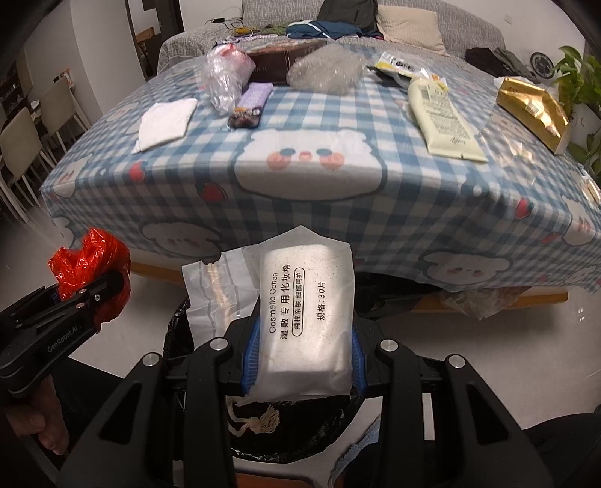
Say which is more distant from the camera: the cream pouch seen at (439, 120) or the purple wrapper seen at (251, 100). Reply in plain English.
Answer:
As for the cream pouch seen at (439, 120) and the purple wrapper seen at (251, 100), the farther away is the purple wrapper.
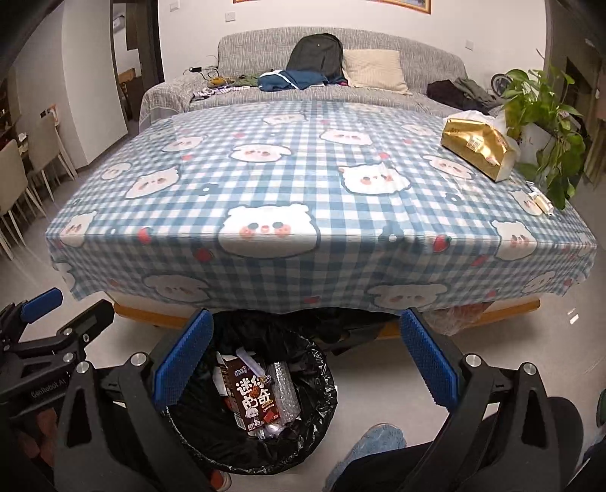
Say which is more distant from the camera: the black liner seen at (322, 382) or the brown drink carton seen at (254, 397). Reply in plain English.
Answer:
As for the black liner seen at (322, 382) and the brown drink carton seen at (254, 397), the farther away is the brown drink carton.
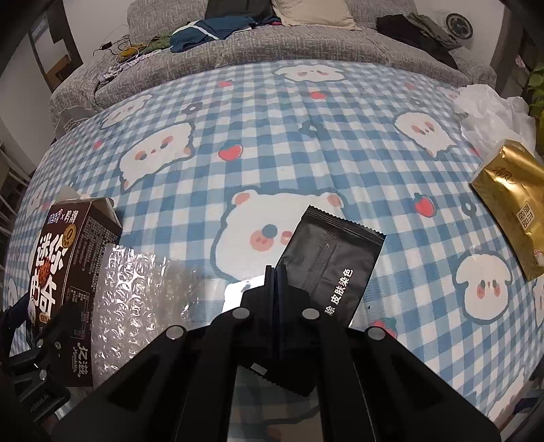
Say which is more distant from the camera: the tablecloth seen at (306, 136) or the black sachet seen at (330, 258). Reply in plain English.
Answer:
As for the tablecloth seen at (306, 136) and the black sachet seen at (330, 258), the farther away is the tablecloth.
